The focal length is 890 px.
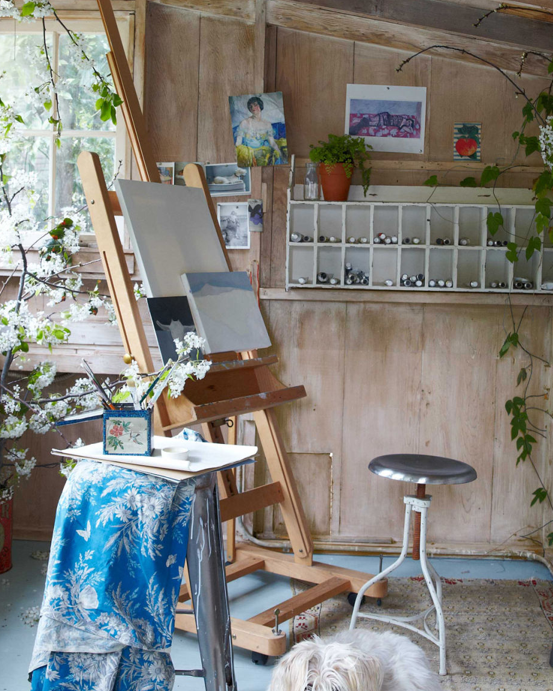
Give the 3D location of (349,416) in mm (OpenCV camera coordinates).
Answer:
(330, 319, 4064)

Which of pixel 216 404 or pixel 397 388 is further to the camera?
pixel 397 388

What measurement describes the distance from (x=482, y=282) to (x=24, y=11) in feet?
6.87

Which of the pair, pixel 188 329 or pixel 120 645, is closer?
pixel 120 645

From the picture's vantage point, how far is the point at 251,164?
12.8 feet

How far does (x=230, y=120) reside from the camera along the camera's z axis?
3.92 meters

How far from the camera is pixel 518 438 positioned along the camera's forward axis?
395 cm

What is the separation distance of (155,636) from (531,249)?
2.25 m

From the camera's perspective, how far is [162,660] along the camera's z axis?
2.38 m

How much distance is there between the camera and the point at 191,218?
10.8ft

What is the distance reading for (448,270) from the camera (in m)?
3.88

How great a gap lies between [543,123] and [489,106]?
32 cm

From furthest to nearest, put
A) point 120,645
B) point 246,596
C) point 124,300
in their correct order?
point 246,596
point 124,300
point 120,645

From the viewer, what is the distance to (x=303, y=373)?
4.06 m

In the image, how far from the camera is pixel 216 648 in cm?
249

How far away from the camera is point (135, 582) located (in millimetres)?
2320

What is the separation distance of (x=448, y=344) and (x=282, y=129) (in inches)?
47.9

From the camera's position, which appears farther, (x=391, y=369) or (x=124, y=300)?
(x=391, y=369)

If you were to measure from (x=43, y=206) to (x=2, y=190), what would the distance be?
839mm

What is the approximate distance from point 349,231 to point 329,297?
303 mm

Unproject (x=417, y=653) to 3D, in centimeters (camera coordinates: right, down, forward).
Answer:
(43, 93, 275)

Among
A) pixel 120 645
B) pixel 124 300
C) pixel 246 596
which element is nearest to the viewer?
pixel 120 645

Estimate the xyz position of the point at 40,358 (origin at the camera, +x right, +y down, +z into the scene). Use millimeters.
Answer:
(-1061, 54, 4033)
